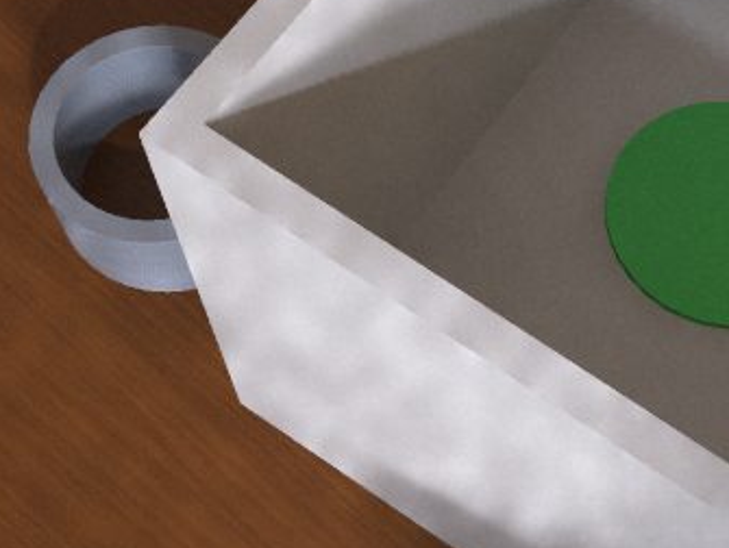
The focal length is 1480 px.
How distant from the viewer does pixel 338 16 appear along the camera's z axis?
42.0 centimetres

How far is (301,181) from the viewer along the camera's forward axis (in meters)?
0.469

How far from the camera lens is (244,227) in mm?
392

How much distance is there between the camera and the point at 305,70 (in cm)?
42.2

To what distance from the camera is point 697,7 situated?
647 millimetres
